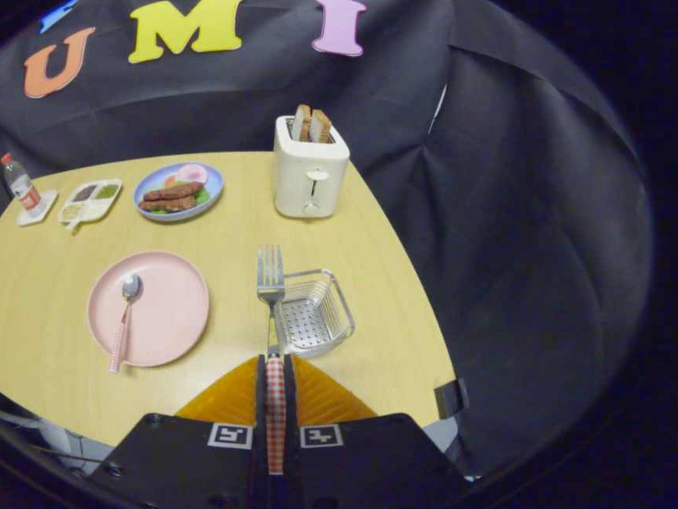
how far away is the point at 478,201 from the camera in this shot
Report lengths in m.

~0.722 m

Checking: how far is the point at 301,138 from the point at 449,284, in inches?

~30.6 in

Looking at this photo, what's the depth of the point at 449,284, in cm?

~89.6 cm

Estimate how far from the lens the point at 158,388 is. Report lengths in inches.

~8.4 in

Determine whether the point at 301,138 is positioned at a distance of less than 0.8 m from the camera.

yes

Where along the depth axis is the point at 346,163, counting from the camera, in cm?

~40.9 cm

